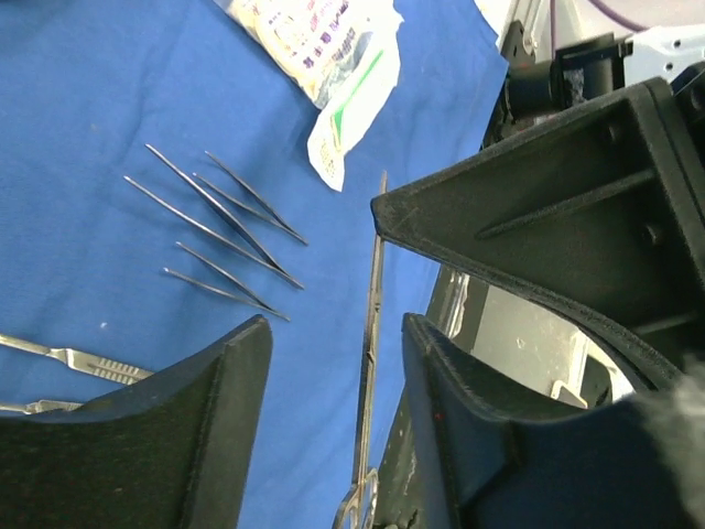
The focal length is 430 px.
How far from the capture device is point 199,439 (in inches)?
3.05

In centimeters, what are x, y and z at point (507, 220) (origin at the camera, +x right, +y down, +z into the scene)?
(4.6, -1.5, 13.2)

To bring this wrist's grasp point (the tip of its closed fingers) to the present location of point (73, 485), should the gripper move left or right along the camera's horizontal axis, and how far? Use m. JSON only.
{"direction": "left", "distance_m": 0.025}

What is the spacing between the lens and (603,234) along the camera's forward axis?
0.407 ft

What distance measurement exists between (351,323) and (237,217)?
5.29 inches

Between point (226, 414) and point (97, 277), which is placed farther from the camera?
point (97, 277)

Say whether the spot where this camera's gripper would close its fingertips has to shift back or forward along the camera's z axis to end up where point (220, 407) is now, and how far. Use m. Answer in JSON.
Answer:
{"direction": "back", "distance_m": 0.060}

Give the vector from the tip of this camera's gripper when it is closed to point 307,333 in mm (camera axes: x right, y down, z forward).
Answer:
(-29, 28, 169)

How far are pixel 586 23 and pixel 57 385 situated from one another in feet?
2.886

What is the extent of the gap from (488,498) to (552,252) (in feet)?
0.284

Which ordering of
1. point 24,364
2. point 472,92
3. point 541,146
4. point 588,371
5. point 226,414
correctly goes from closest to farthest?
point 226,414, point 541,146, point 24,364, point 472,92, point 588,371

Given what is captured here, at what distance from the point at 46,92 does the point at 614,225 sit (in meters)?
0.236

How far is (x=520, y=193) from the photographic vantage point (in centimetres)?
13.1

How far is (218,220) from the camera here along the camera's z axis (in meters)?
0.256

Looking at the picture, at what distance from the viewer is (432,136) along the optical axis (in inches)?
16.37

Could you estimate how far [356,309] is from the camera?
354 mm

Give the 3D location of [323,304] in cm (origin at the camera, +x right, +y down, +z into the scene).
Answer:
(-2.5, 2.6, 32.8)

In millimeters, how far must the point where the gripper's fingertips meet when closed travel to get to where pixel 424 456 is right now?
60

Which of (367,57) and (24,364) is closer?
(24,364)

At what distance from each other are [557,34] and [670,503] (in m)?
0.769

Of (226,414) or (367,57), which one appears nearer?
(226,414)

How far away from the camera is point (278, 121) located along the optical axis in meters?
0.280

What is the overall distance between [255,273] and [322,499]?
193 mm

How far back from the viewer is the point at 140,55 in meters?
0.221

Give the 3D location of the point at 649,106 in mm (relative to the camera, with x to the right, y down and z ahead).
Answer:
(75, -42, 109)

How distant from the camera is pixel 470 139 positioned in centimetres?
47.1

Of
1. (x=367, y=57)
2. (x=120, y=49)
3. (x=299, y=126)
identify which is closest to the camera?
(x=120, y=49)
